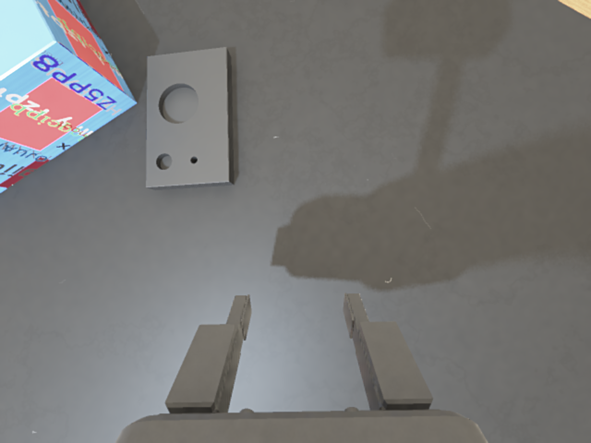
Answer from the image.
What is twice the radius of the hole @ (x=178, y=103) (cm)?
Approximately 3 centimeters
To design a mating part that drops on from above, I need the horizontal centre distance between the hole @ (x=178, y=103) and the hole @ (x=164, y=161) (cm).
Approximately 5 centimeters
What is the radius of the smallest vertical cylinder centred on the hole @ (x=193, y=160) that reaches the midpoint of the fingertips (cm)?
Approximately 13 centimeters
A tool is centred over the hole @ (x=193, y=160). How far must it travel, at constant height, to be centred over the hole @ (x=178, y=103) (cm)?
Approximately 5 centimeters
